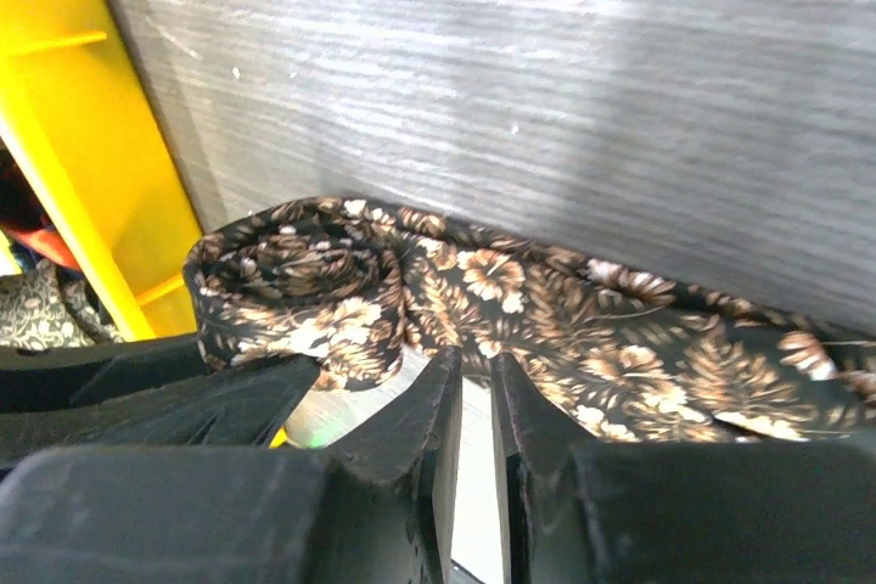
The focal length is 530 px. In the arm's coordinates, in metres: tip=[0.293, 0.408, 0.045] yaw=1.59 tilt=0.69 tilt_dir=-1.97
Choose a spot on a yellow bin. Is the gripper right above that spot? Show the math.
Yellow bin: at (60, 94)
Going straight down, the gripper lands at: (513, 327)
Offset right in the picture ≈ -0.210 m
Offset up in the picture ≈ 0.045 m
Picture right, in the arm's axes = (cos(yaw), sin(yaw)) = (cos(1.59), sin(1.59)) = (-0.019, 1.000)
Picture up, in the arm's axes = (-sin(yaw), cos(yaw)) = (-1.000, -0.019)
Move = offset right * picture right + offset up * picture up = -0.210 * (-0.019, 1.000) + 0.045 * (-1.000, -0.019) = (-0.041, -0.211) m
New position = tip + move = (0.293, 0.408) + (-0.041, -0.211) = (0.252, 0.197) m
Length of the move = sqrt((-0.041)^2 + (-0.211)^2) = 0.215 m
Lined up (within 0.02 m)? 0.215 >= 0.02, so no
